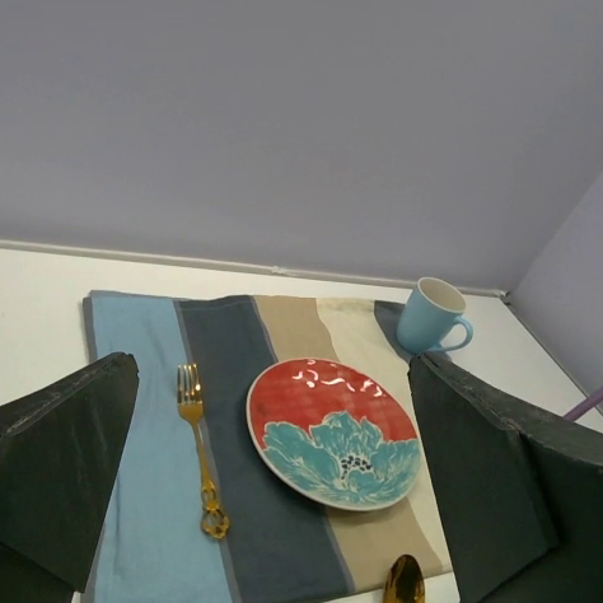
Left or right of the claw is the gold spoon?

right

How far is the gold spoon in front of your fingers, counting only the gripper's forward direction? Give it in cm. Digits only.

0.7

